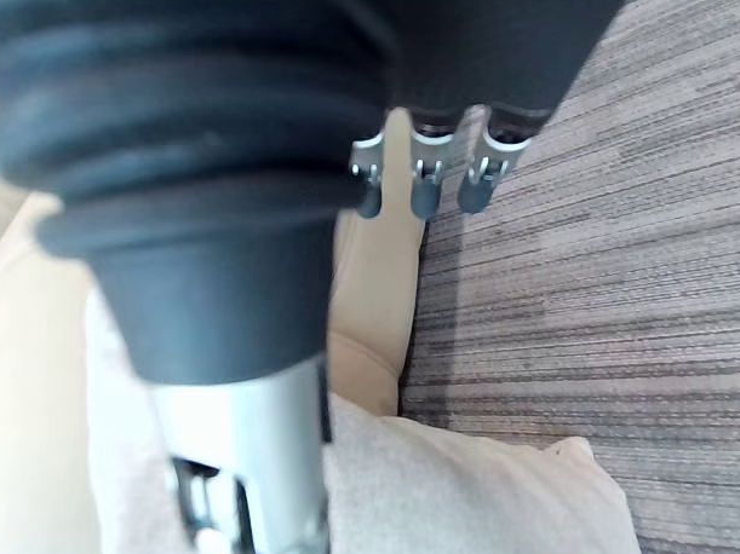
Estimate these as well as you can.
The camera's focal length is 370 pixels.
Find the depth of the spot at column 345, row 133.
In camera coordinates, the spot at column 345, row 133 has a depth of 6.3 centimeters.

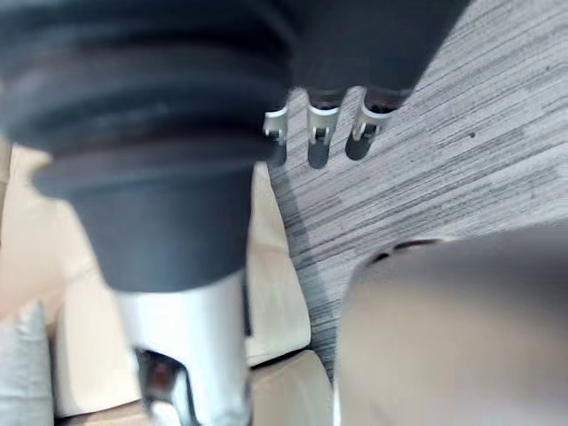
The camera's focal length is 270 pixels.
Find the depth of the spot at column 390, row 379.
In camera coordinates, the spot at column 390, row 379 has a depth of 8.2 centimeters.

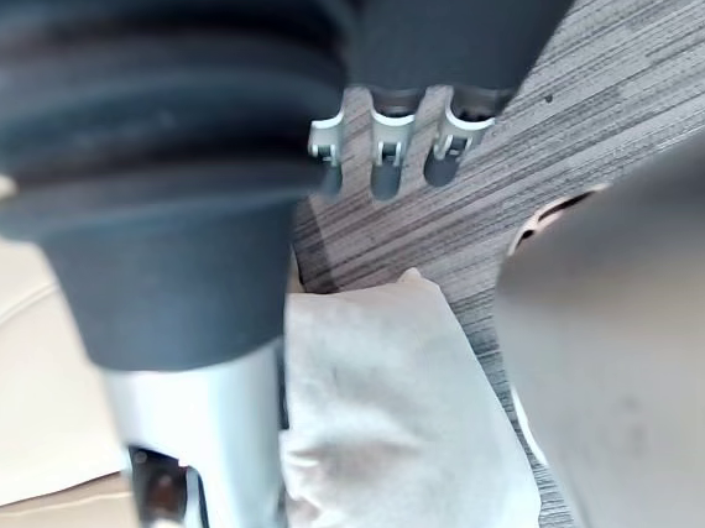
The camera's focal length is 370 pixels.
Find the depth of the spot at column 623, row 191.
In camera coordinates, the spot at column 623, row 191 has a depth of 10.0 centimeters.

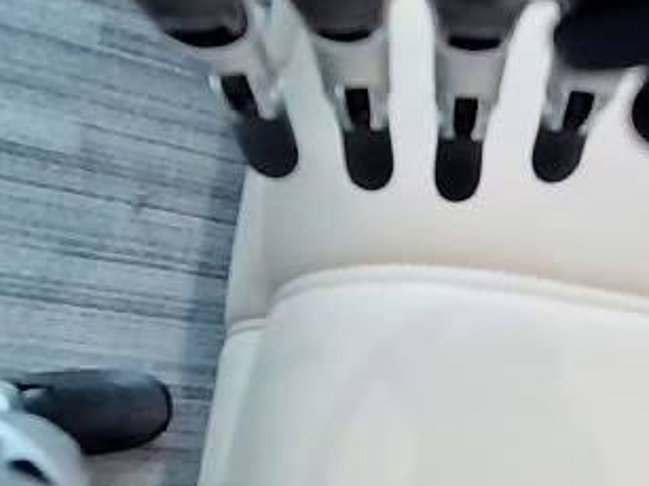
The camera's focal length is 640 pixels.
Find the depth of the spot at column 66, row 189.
In camera coordinates, the spot at column 66, row 189 has a depth of 57.9 centimeters.

